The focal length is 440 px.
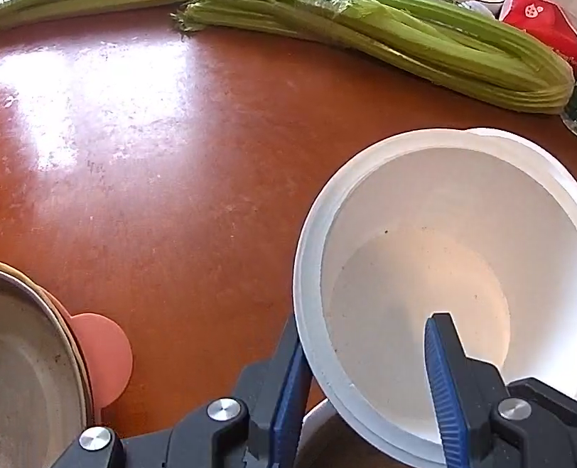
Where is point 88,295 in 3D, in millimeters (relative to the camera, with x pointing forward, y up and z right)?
(236, -36, -119)

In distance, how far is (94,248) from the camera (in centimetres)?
25.4

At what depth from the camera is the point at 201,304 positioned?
240mm

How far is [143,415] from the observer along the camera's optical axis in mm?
201

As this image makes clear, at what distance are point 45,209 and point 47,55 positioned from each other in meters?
0.206

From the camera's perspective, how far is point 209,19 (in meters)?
0.403

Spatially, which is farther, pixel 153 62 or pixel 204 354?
pixel 153 62

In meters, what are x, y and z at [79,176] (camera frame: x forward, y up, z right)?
(0.286, 0.038, -0.151)

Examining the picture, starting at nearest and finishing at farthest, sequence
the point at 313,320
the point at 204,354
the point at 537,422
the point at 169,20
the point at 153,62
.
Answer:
the point at 537,422, the point at 313,320, the point at 204,354, the point at 153,62, the point at 169,20

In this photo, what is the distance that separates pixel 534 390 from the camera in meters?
0.093

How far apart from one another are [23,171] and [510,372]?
1.084 feet

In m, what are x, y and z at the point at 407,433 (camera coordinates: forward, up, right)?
(0.101, -0.052, 0.028)

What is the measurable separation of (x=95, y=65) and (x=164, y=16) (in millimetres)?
107

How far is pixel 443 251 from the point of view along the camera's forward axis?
0.521 feet

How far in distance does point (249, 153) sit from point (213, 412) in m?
0.246

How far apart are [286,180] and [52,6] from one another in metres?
0.362

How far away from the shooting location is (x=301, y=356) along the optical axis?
104 millimetres

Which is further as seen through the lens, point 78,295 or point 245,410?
point 78,295

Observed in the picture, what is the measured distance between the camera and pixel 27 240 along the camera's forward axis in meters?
0.251

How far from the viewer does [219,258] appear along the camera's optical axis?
258mm

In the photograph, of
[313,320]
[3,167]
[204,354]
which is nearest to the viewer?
[313,320]

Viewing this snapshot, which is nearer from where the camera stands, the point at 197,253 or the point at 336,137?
the point at 197,253

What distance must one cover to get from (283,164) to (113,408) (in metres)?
0.197
